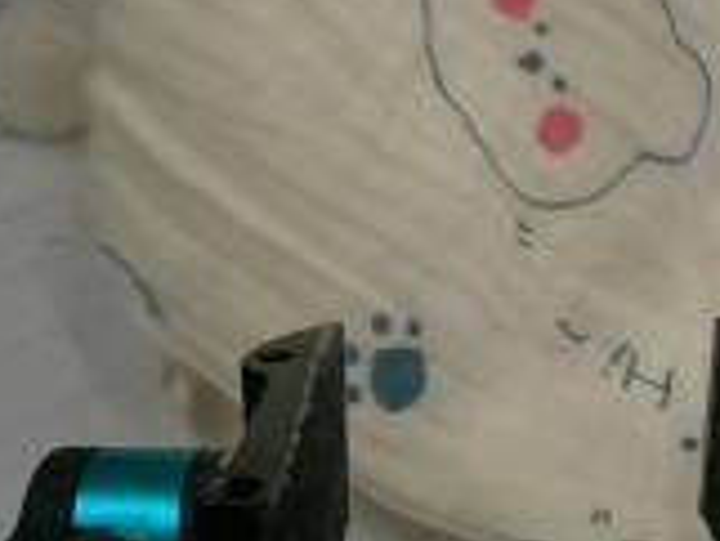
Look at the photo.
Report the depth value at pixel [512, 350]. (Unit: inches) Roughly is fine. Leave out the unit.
7
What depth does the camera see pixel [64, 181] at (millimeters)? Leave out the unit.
231
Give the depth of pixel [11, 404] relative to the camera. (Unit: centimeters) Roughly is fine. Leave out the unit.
18
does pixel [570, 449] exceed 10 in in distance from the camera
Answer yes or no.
no
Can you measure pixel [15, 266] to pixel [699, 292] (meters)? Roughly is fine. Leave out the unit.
0.14
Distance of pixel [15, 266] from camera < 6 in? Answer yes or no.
no
